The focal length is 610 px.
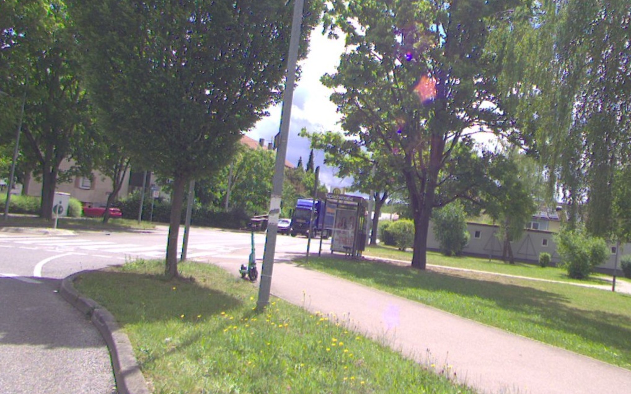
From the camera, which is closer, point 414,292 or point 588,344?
point 588,344

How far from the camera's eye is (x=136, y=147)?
1157 centimetres

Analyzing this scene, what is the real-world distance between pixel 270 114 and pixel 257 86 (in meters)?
0.65

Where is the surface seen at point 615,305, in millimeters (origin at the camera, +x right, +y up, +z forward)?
(10778, -3739, 20885)

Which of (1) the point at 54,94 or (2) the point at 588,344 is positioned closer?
(2) the point at 588,344

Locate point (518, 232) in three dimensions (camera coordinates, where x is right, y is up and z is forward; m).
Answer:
(16.27, -2.72, 47.43)

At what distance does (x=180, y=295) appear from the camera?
10.1 m

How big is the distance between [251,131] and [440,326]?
518 cm

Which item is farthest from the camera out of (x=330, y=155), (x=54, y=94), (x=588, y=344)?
(x=54, y=94)

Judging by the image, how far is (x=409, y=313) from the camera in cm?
1078

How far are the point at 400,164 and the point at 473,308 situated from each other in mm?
12842

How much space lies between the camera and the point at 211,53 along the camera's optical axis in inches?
423

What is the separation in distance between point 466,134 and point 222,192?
4962 cm

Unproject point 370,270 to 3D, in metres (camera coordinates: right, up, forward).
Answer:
(1.92, -2.42, 20.77)

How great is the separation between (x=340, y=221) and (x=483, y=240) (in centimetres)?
3148

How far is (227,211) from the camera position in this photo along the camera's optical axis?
62627mm

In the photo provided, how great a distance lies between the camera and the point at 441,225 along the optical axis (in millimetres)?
46490

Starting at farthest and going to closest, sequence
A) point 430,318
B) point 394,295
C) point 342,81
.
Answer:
point 342,81 > point 394,295 > point 430,318

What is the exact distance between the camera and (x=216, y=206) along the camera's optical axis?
7450 cm

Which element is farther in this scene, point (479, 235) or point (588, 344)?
point (479, 235)

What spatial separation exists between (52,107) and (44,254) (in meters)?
19.7

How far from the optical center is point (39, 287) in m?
10.5

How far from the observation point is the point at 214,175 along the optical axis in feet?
41.1
